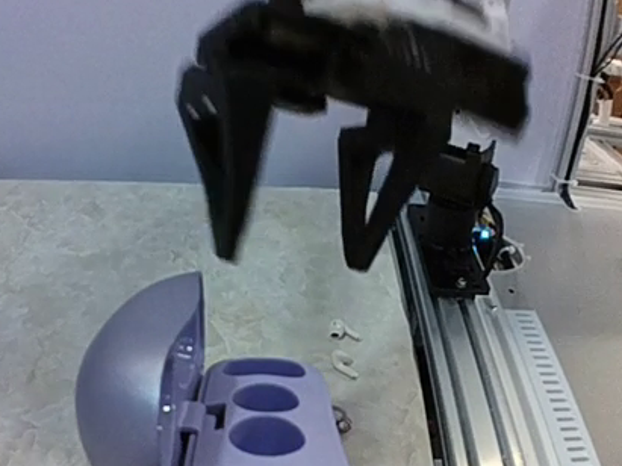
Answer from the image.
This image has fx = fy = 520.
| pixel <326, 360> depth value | 44.8 centimeters. |
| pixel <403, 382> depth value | 43.1 centimeters. |
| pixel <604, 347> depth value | 47.5 centimeters. |
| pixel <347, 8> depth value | 19.0 centimeters. |
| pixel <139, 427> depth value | 6.2 centimeters. |
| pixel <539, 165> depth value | 78.7 centimeters. |
